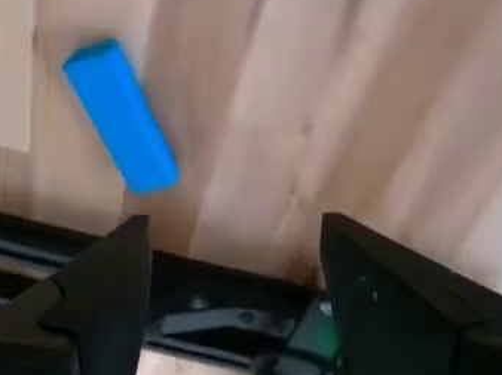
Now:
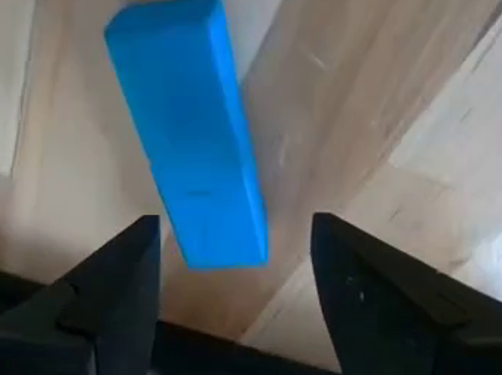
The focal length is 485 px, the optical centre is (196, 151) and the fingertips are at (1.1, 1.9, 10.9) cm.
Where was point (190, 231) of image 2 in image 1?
[130, 169]
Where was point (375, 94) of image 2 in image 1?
[210, 79]
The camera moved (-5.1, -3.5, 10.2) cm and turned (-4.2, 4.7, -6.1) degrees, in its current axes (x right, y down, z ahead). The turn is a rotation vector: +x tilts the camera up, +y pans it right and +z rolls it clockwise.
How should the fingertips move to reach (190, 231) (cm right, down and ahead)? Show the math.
In image 1: (130, 169)
Lens distortion: small
Corrected for the turn = (130, 169) rotated by (4.2, -4.7, 6.1) degrees = (89, 124)
Disparity in y = 124 - 231 = -107 px
Pixels from centre = 124 - 151 = -27 px
Depth = (focal length * move down - pixels from centre * move ahead) / disparity = (485 * (-3.5) - (-27) * 10.2) / (-107) = (-1697.5 - (-275.4)) / (-107) = -1422.1 / (-107) = 13.3 cm
Right of the camera = (x - centre x) * depth / focal length = (190 - 196) * 13.3 / 485 = -0.2 cm
Down from the camera = (y - centre y) * depth / focal length = (231 - 151) * 13.3 / 485 = 2.2 cm
From the fingertips = (right, down, depth) - fingertips = (-0.2, 2.2, 13.3) - (1.1, 1.9, 10.9) = (-1.3, 0.3, 2.4) cm
Between the fingers? no
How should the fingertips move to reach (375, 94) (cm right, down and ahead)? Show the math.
In image 1: (210, 79)
Lens distortion: small
Corrected for the turn = (210, 79) rotated by (4.2, -4.7, 6.1) degrees = (180, 42)
Disparity in x = 180 - 375 = -195 px
Pixels from centre = 180 - 196 = -16 px
Depth = (focal length * move right - pixels from centre * move ahead) / disparity = (485 * (-5.1) - (-16) * 10.2) / (-195) = (-2473.5 - (-163.2)) / (-195) = -2310.3 / (-195) = 11.8 cm
Right of the camera = (x - centre x) * depth / focal length = (375 - 196) * 11.8 / 485 = 4.4 cm
Down from the camera = (y - centre y) * depth / focal length = (94 - 151) * 11.8 / 485 = -1.4 cm
From the fingertips = (right, down, depth) - fingertips = (4.4, -1.4, 11.8) - (1.1, 1.9, 10.9) = (3.3, -3.3, 0.9) cm
Between the fingers? no
